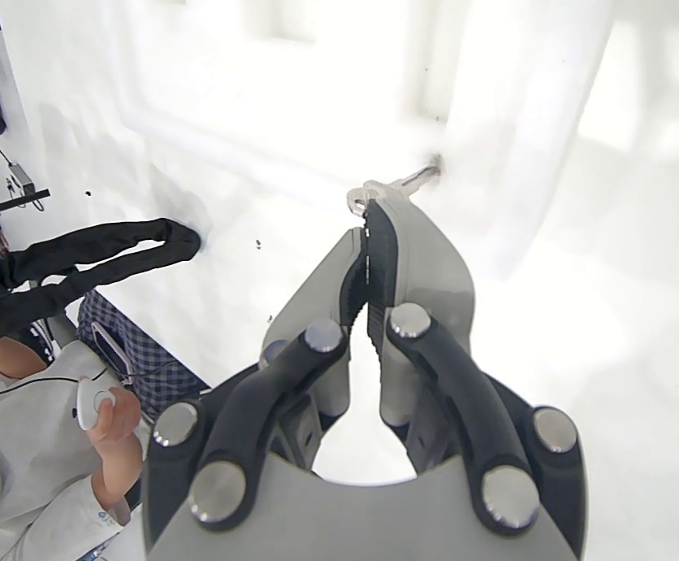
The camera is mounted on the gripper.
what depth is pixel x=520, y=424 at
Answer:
Pixel x=520, y=424 appears at a camera distance of 7.3 centimetres.
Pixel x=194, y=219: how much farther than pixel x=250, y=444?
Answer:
With pixel x=250, y=444 set to zero depth, pixel x=194, y=219 sits at 30.9 centimetres.
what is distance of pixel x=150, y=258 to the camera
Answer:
The estimated depth of pixel x=150, y=258 from the camera is 35.2 centimetres.
